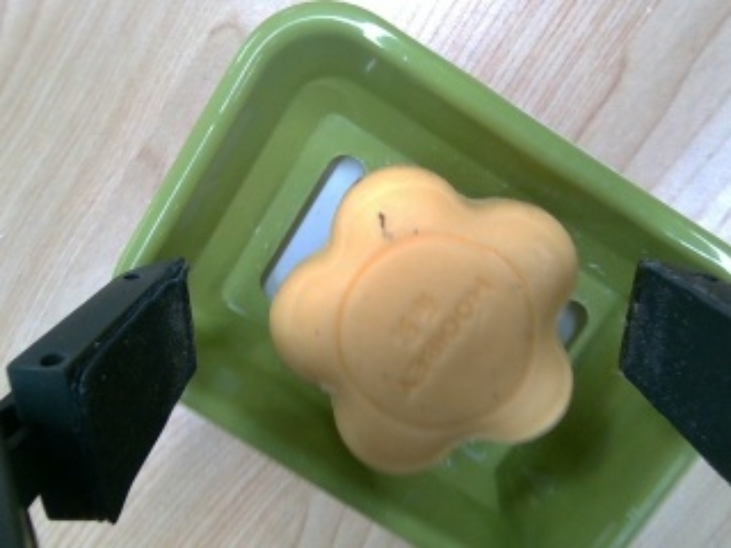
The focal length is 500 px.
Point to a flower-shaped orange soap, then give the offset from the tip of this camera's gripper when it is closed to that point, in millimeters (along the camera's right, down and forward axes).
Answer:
(426, 332), offset (4, 9, -16)

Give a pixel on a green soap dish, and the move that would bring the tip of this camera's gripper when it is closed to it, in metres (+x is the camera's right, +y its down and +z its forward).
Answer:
(215, 195), offset (-0.043, -0.020, 0.003)

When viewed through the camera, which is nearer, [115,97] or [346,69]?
[346,69]

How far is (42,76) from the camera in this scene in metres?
0.138

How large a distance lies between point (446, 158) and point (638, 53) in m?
0.062

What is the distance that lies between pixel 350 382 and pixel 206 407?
35 mm

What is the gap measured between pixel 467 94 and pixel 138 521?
6.16 inches

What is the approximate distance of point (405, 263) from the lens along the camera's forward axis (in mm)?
94

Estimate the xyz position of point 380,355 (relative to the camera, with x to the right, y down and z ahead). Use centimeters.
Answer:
(0.3, 1.6, 9.6)

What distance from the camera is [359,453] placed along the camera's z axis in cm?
10.2

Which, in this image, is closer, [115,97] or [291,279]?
[291,279]

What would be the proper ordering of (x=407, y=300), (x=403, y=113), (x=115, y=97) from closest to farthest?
(x=407, y=300)
(x=403, y=113)
(x=115, y=97)

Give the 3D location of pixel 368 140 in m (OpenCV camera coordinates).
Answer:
(0.001, -0.034, 0.126)

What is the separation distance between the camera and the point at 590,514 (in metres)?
0.117

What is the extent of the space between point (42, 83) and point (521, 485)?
17.3cm

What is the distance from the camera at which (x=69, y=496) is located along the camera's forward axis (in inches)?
2.48

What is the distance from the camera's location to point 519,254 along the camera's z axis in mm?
95

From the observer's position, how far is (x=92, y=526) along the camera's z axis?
155mm

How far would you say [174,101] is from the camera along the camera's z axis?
0.450 feet
